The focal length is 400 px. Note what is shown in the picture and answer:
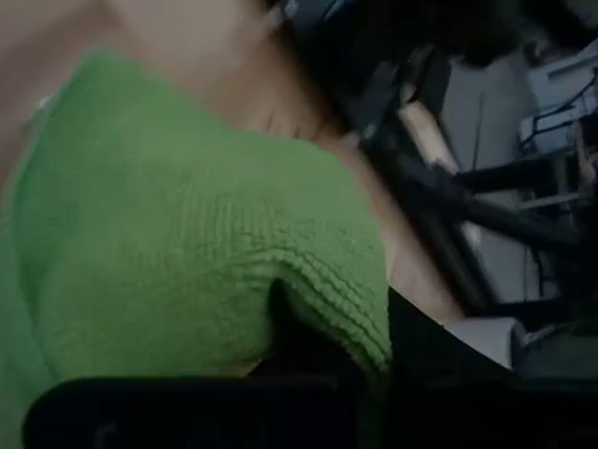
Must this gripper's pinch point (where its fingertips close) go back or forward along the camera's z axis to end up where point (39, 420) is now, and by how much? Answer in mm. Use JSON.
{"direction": "back", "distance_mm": 73}

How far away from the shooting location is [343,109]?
31.0 centimetres

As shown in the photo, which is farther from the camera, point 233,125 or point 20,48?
point 233,125

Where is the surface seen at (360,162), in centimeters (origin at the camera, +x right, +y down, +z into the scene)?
(5.5, -5.4, 35.2)

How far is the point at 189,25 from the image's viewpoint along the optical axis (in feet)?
0.76

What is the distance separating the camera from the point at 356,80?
0.31 metres

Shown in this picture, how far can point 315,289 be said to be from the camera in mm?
72

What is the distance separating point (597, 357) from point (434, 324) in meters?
0.32

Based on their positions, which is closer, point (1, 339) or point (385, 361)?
point (385, 361)

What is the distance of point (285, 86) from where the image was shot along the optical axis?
291mm

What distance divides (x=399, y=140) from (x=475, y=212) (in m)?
0.10

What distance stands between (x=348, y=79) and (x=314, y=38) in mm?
39

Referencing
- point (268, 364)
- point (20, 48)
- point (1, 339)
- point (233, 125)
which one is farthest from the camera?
point (233, 125)

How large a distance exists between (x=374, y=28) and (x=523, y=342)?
0.989ft

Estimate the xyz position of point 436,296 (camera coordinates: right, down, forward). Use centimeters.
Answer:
(15.1, 7.8, 43.2)

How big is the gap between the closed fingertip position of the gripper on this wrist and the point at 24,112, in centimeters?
14.6

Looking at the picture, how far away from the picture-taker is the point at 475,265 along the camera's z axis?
475 mm

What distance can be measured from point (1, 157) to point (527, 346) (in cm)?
40.1

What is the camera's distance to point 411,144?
1.261 feet

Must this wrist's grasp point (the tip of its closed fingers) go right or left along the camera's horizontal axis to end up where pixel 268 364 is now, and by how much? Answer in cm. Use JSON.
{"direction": "left", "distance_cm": 2.1}

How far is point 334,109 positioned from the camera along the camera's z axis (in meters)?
0.33

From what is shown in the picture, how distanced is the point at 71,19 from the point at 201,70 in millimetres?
68

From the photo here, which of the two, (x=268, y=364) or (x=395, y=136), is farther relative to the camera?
(x=395, y=136)

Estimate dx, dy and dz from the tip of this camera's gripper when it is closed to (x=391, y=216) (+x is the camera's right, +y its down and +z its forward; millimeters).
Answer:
(73, -28, 274)

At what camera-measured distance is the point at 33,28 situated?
0.17m

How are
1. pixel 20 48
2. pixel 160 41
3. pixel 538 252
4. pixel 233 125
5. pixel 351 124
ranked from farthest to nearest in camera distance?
pixel 538 252
pixel 351 124
pixel 233 125
pixel 160 41
pixel 20 48

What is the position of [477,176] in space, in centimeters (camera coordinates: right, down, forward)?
(21.5, -5.8, 47.2)
